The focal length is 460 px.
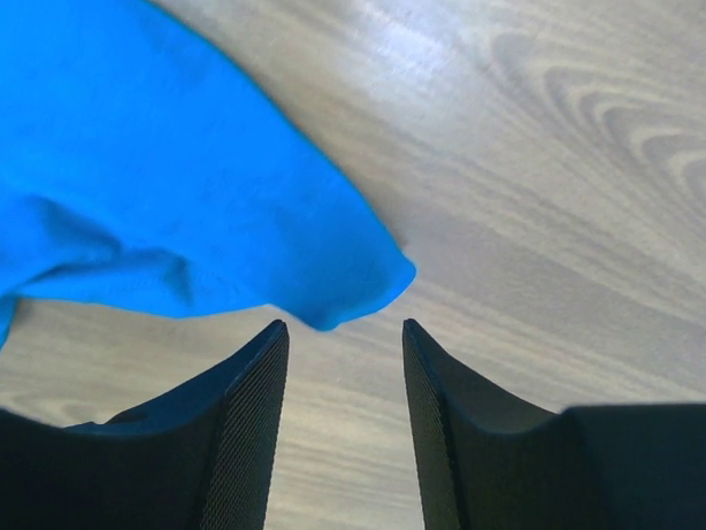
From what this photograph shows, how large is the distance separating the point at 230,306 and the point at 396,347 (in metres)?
0.076

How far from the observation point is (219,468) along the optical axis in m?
0.080

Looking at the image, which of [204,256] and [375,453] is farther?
[375,453]

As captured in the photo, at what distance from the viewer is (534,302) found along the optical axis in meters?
0.201

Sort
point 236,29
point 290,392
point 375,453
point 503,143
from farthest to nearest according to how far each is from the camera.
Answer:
1. point 375,453
2. point 290,392
3. point 503,143
4. point 236,29

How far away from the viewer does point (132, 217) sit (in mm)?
157

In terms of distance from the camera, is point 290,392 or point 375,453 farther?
point 375,453

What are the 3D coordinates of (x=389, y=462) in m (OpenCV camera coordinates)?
(0.020, 0.108, 0.245)

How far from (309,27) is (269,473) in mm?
131

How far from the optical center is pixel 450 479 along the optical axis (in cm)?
7.5

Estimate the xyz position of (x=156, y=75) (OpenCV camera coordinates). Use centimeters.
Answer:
(-6.1, -5.9, 14.2)

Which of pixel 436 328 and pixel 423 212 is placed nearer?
pixel 423 212

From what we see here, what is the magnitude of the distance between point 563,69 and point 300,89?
0.295 ft

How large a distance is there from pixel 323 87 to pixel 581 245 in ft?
0.405

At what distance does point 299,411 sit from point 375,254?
9.2 cm

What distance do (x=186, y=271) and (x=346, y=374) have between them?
86 mm

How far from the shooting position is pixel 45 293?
0.150m

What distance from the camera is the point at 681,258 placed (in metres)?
0.198

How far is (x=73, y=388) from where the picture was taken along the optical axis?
7.83 inches

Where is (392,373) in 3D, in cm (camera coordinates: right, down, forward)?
(1.9, 5.1, 21.4)

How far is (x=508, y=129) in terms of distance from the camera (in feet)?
0.532

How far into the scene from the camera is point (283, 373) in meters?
0.142

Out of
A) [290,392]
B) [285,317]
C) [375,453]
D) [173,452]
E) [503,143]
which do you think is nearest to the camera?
[173,452]
